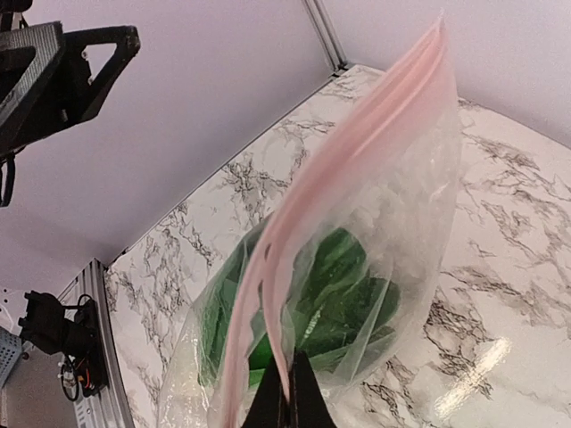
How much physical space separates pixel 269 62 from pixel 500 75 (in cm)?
44.5

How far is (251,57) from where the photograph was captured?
57.3 centimetres

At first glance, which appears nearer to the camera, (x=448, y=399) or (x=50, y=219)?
(x=448, y=399)

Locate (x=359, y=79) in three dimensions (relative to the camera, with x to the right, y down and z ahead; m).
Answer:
(0.161, -0.263, 0.561)

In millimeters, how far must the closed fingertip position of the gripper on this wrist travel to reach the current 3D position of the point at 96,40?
197

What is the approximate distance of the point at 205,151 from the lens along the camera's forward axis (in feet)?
2.06

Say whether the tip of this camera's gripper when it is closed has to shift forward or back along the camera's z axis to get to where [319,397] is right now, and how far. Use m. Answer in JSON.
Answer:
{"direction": "back", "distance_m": 0.027}

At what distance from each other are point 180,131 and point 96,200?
0.22m

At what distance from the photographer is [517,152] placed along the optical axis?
31.8 centimetres

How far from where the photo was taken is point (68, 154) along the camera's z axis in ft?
1.58

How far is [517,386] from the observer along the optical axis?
0.619ft

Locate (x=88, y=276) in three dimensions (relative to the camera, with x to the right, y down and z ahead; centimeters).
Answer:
(-42.4, 14.6, 58.8)

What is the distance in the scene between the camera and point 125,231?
2.033ft

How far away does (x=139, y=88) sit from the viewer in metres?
0.50

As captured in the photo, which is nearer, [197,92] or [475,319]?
[475,319]

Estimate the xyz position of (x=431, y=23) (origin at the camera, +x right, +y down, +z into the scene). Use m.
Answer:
(0.238, -0.292, 0.375)

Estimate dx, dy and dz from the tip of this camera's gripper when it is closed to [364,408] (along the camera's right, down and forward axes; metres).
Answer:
(0.082, 0.139, 0.153)

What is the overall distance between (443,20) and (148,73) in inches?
19.91

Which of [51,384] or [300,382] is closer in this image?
[300,382]

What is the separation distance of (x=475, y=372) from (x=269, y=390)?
0.26 meters

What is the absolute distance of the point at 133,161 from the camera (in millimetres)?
558

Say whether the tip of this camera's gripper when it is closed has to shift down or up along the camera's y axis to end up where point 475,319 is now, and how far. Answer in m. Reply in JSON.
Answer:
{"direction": "down", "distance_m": 0.055}

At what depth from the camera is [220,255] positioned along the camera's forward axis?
0.45 meters

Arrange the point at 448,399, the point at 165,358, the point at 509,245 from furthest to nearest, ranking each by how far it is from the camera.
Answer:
the point at 165,358 → the point at 509,245 → the point at 448,399

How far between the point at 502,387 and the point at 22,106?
0.40 m

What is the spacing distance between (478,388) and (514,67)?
0.40 metres

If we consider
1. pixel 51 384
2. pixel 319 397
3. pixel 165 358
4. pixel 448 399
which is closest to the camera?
pixel 319 397
